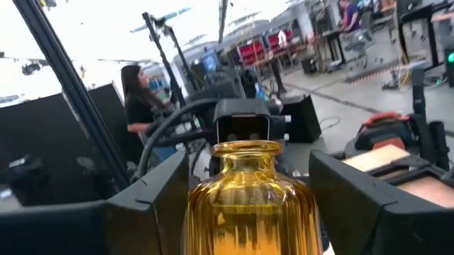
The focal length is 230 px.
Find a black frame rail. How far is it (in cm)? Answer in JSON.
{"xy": [81, 105], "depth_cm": 53.4}
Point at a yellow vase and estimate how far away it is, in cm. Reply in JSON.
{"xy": [252, 212], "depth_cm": 8.1}
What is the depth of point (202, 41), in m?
4.607
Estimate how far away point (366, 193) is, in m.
0.066
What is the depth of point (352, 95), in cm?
367.5
